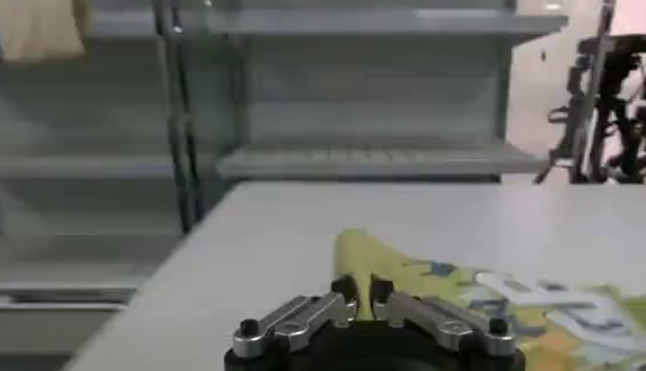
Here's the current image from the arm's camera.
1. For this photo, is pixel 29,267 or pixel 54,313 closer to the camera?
That would be pixel 54,313.
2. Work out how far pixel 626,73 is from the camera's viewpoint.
Depth: 104.6 centimetres.
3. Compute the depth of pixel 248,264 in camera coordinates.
That's 37.4 centimetres.
